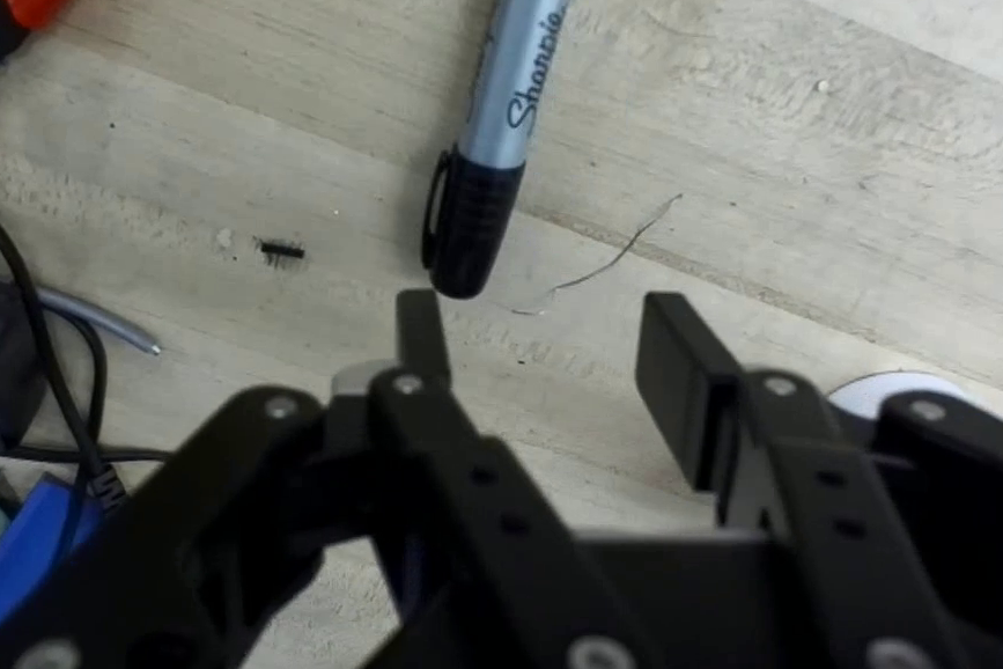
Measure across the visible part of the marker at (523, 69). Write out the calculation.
True size ≈ 2.0 cm
Edges: (481, 58), (547, 76)
Size in pixels = sqrt((547 - 481)^2 + (76 - 58)^2) = 68 px
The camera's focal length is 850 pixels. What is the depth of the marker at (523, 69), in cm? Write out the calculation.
Depth = focal length * true size / size in pixels = 850 * 2.0 / 68 = 25.0 cm
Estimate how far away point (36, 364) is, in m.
0.311
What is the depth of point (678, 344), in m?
0.146
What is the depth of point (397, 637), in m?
0.084
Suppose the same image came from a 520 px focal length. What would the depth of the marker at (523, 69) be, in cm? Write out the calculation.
Depth = focal length * true size / size in pixels = 520 * 2.0 / 68 = 15.3 cm
